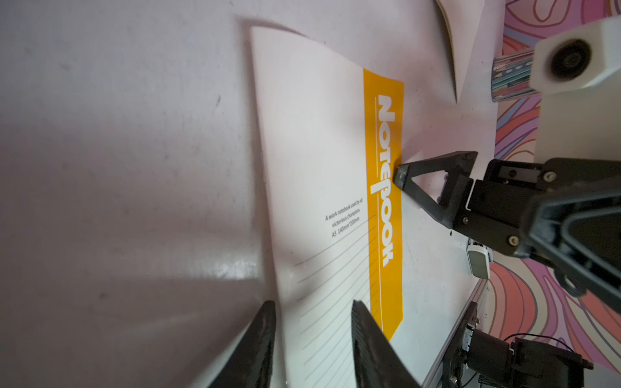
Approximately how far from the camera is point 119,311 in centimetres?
6.6

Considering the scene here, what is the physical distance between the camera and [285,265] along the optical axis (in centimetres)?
10.9

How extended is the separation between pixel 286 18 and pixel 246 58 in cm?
2.8

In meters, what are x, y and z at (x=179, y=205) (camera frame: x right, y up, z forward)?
(-0.045, -0.005, 0.074)

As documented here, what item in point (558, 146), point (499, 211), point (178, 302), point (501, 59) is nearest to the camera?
point (178, 302)

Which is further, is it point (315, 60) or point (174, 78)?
point (315, 60)

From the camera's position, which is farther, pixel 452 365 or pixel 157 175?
pixel 452 365

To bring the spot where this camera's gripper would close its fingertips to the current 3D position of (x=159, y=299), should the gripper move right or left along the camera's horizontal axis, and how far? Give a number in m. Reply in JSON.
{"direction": "left", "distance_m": 0.051}

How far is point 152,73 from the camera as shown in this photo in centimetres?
6.5

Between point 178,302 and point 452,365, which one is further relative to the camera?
point 452,365

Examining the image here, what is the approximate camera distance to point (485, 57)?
0.384m

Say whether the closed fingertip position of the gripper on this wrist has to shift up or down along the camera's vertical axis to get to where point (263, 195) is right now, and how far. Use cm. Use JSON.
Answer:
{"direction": "up", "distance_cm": 4.9}

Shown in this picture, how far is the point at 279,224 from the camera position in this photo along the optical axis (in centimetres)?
10.4

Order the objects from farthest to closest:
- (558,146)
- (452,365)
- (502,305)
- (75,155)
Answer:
1. (502,305)
2. (452,365)
3. (558,146)
4. (75,155)

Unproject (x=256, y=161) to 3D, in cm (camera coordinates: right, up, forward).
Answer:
(-2.3, 1.2, 9.1)

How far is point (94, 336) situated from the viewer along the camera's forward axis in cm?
6.2

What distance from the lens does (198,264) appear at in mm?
80

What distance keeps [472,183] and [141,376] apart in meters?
0.245

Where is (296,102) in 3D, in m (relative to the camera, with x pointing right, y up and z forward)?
(-0.007, 0.039, 0.101)

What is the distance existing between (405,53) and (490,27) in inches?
14.67

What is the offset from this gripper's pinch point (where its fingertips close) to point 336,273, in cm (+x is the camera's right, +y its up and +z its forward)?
(1.5, 0.2, 4.1)

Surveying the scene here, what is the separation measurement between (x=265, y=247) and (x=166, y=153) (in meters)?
0.053

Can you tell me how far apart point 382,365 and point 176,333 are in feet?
0.230

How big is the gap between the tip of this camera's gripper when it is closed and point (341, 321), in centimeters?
6.1

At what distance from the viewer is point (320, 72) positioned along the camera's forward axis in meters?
0.110

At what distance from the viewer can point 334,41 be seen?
11.6 cm

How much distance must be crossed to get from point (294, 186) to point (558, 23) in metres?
0.759
